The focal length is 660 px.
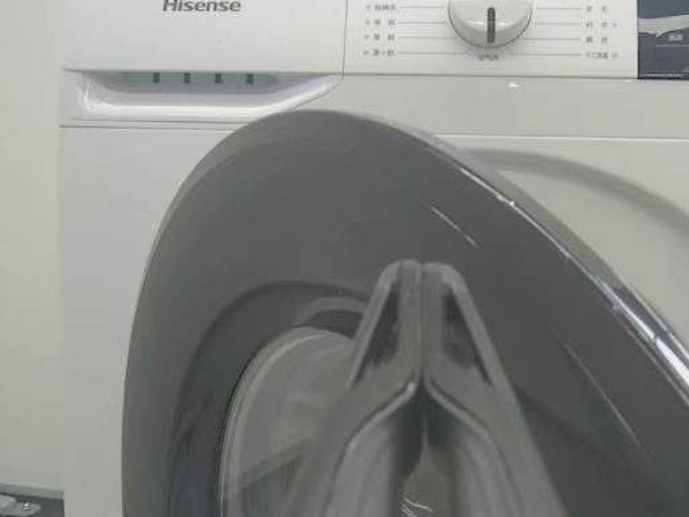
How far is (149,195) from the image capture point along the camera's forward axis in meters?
0.425

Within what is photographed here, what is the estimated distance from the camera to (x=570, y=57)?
0.377m

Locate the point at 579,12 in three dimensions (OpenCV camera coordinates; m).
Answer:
(0.142, -0.147, 0.374)

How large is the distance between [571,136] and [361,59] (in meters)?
0.135

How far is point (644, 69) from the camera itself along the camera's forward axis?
0.369 m

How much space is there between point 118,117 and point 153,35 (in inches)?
2.20

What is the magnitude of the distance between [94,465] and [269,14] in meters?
0.309

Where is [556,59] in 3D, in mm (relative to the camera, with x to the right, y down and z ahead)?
(128, -118, 378)

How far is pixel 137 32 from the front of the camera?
412 mm

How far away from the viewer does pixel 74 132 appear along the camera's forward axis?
42.7 centimetres

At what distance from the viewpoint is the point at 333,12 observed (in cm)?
39.7

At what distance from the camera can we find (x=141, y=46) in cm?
41.1

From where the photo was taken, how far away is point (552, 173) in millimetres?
386

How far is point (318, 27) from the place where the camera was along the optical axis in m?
0.398

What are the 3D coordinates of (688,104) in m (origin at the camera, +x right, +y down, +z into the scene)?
(0.205, -0.090, 0.369)
